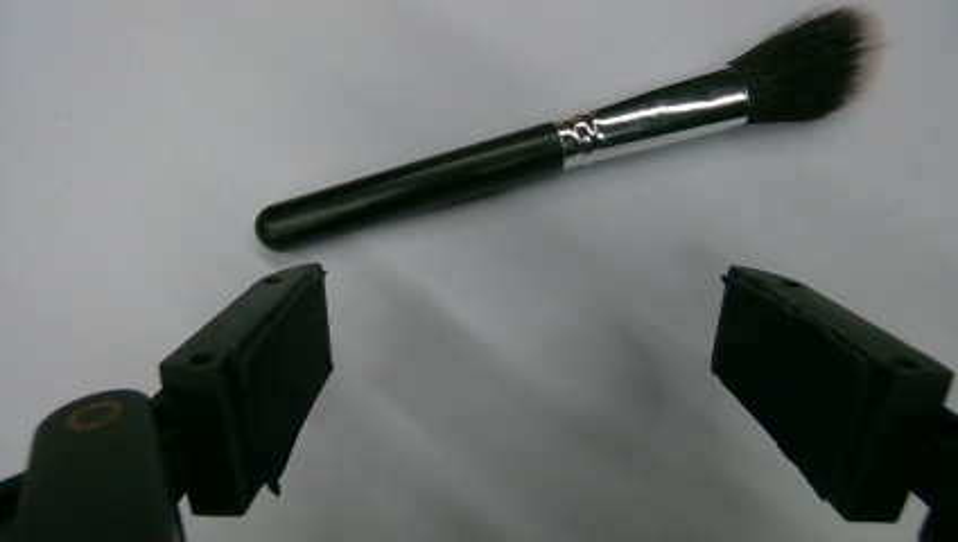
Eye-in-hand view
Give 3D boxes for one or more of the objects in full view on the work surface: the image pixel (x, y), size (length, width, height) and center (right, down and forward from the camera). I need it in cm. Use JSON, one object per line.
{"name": "black makeup brush", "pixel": [812, 66], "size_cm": [14.5, 2.2, 1.9], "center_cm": [2.0, -2.7, 11.6]}

